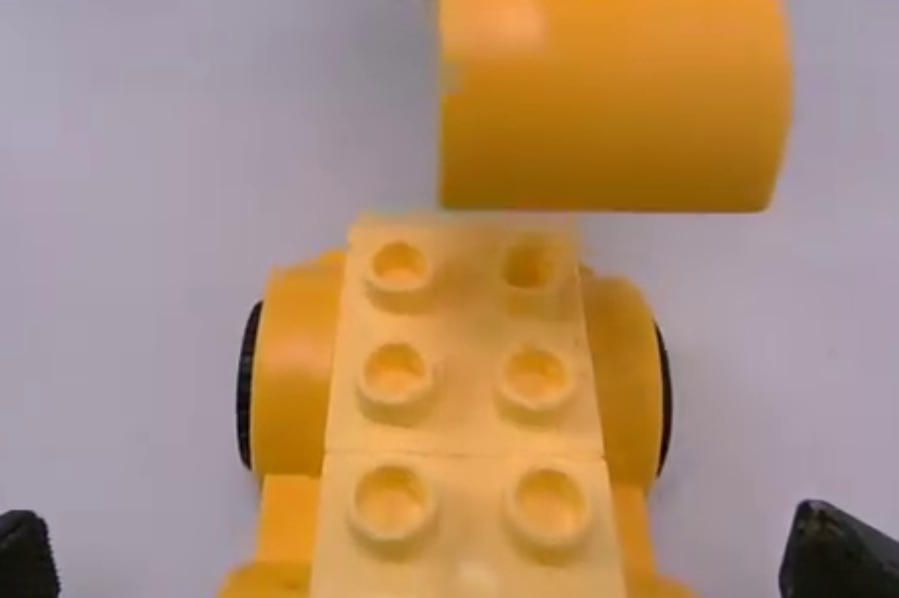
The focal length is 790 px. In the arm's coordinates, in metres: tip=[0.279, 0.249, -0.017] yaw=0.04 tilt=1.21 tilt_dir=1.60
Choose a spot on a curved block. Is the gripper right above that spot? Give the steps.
Curved block: pixel (611, 75)
Going straight down, the gripper lands at: (416, 550)
Gap right in the image ≈ 0.015 m
Gap up in the image ≈ 0.018 m
Image right, in the arm's axes = (cos(yaw), sin(yaw)) = (cos(0.04), sin(0.04)) = (0.999, 0.040)
Image up, in the arm's axes = (-sin(yaw), cos(yaw)) = (-0.040, 0.999)
Move = gap right * image right + gap up * image up = 0.015 * (0.999, 0.040) + 0.018 * (-0.040, 0.999) = (0.014, 0.019) m
Goal = tip + move = (0.279, 0.249) + (0.014, 0.019) = (0.293, 0.268) m
Distance to move = sqrt(0.014^2 + 0.019^2) = 0.024 m
Lined up (within 0.02 m)? 0.024 >= 0.02, so no
